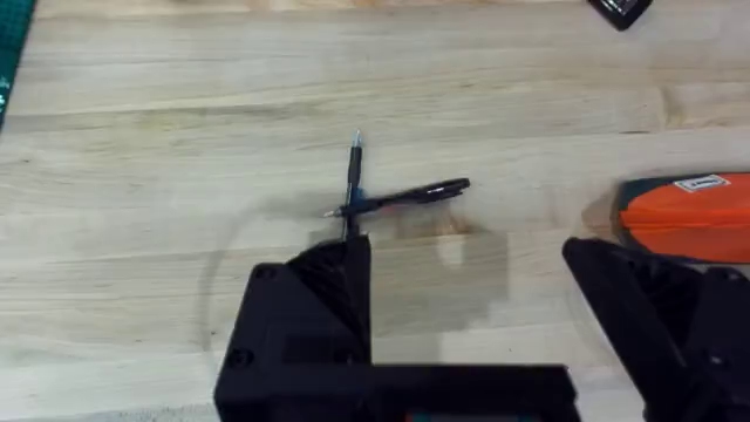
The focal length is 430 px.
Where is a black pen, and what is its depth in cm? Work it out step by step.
Position in the image: (428, 194)
Opposite edges: (325, 216), (470, 184)
Span in the image = sqrt((470 - 325)^2 + (216 - 184)^2) = 148 px
Real span: about 14.3 cm
Depth = focal length * real span / span in the image = 430 * 14.3 / 148 = 41.5 cm
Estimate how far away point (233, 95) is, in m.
0.408
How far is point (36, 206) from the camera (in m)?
0.392
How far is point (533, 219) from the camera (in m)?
0.418
